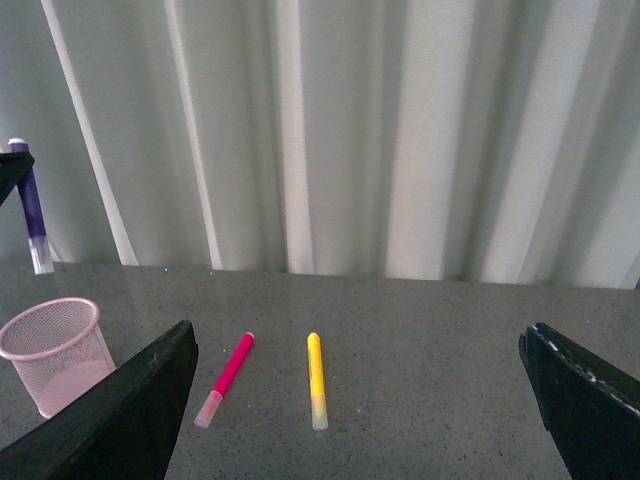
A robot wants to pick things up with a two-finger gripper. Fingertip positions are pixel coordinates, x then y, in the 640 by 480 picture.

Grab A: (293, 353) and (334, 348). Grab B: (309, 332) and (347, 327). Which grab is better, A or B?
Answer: A

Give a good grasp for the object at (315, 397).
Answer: [[301, 377], [331, 375]]

